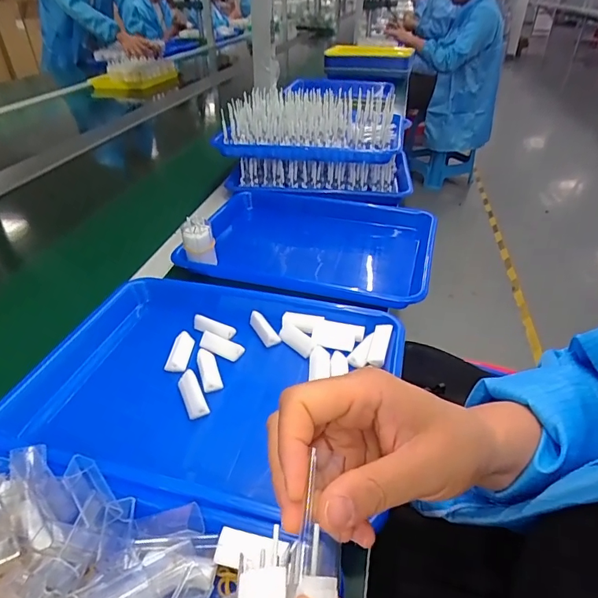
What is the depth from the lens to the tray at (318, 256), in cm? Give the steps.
Edges: (172, 253), (428, 285)
Actual size across the line of sight ≈ 39.1 cm
Apparent size = √((428 − 172)² + (285 − 253)²) = 258 px
Focal length ≈ 430 px
Depth = focal length × actual size / apparent size = 430 × 39.1 / 258 = 65.2 cm
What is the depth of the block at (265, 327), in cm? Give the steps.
Edges: (251, 312), (277, 344)
Actual size across the line of sight ≈ 4.5 cm
Apparent size = √((277 − 251)² + (344 − 312)²) = 41 px
Depth = focal length × actual size / apparent size = 430 × 4.5 / 41 = 47.2 cm
